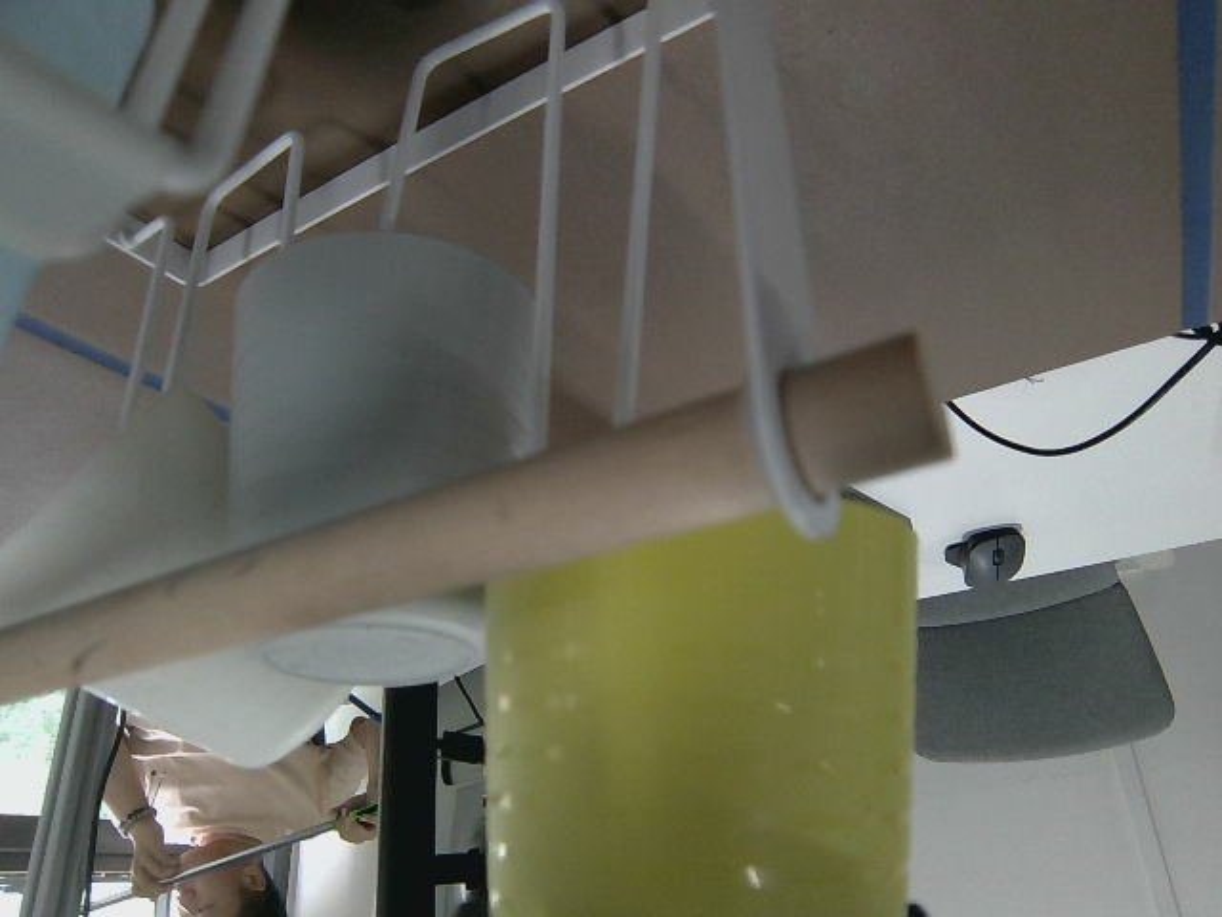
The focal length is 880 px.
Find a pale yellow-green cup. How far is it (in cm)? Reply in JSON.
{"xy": [701, 688], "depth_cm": 11.3}
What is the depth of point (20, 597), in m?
0.181
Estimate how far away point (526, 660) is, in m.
0.125
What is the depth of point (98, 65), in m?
0.129
